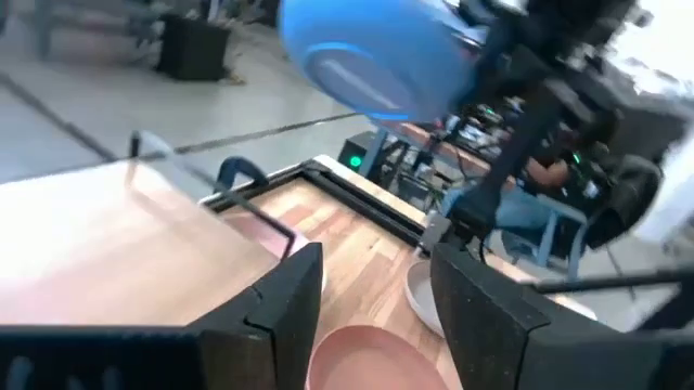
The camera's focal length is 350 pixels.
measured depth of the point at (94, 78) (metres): 2.745
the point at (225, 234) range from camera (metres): 0.324
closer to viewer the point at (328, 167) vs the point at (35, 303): point at (35, 303)
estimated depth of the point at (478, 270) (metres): 0.084
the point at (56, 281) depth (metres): 0.224
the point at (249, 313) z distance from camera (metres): 0.062
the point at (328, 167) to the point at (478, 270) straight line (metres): 0.827
